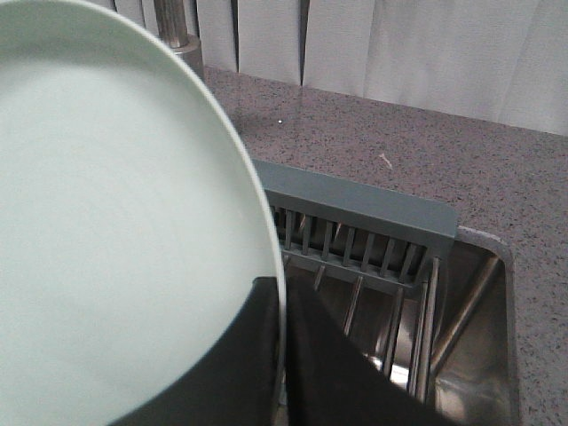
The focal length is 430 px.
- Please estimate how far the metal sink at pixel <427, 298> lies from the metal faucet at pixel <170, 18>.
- 29.8 centimeters.
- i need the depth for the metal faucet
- 34.5 centimeters.
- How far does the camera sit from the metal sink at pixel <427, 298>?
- 33.5 centimeters.
